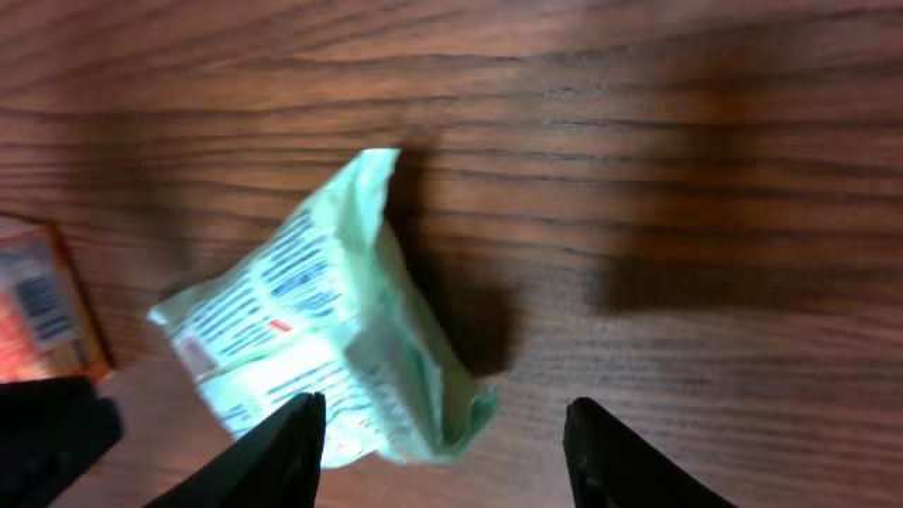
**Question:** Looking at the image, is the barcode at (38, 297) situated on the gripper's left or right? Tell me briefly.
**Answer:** Left, no doubt.

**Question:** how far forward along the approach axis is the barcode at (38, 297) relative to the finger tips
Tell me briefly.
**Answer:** Approximately 80 mm.

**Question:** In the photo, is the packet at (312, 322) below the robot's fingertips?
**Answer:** No.

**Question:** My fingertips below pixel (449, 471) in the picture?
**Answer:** No.

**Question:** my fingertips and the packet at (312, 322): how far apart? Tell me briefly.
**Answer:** Roughly 40 mm.

